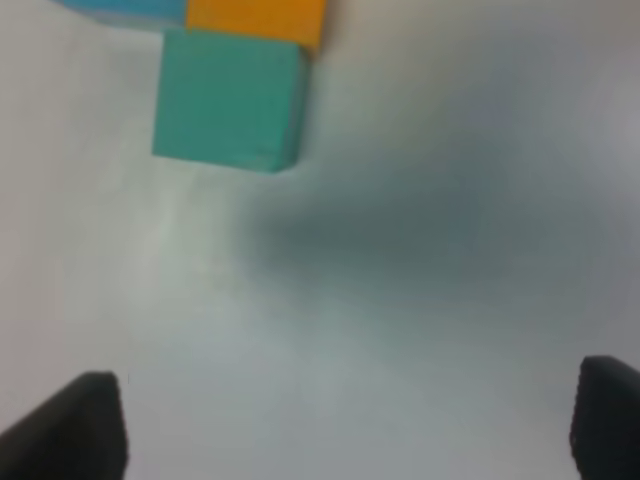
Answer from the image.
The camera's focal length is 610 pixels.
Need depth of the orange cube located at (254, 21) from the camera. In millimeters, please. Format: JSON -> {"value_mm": 175}
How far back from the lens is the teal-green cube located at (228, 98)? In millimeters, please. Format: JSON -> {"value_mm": 178}
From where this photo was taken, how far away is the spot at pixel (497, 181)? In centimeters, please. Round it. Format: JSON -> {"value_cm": 22}
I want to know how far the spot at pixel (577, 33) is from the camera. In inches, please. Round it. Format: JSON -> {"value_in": 8}
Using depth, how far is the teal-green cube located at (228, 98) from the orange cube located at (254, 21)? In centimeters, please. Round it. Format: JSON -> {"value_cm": 2}
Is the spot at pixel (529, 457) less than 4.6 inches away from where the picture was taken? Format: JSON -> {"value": false}
